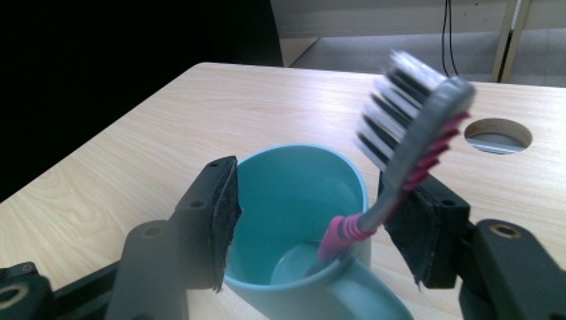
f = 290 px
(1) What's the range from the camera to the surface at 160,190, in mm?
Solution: Roughly 345 mm
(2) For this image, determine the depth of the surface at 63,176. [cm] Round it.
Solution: Roughly 44 cm
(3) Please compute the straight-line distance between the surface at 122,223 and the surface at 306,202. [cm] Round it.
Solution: Roughly 23 cm
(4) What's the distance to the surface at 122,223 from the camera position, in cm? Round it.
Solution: Roughly 32 cm
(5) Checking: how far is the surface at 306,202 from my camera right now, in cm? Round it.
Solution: Roughly 20 cm
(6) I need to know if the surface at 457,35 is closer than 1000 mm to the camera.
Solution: No
